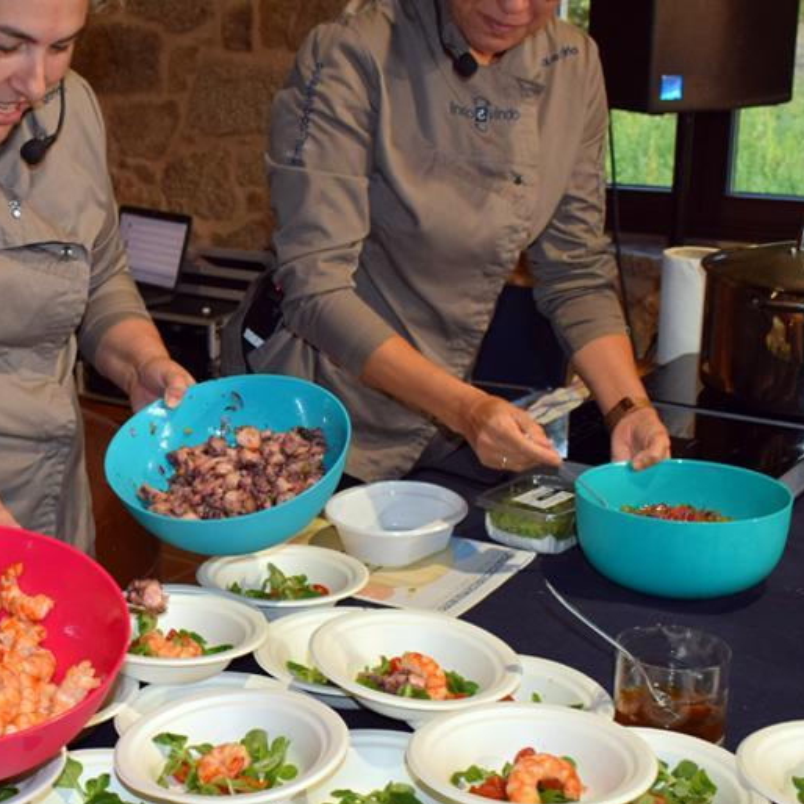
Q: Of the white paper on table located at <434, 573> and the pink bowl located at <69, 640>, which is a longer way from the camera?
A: the white paper on table
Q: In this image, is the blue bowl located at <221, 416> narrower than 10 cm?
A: no
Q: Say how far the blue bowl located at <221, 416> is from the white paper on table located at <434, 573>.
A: 26.6 cm
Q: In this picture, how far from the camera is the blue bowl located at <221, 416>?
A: 237.7 cm
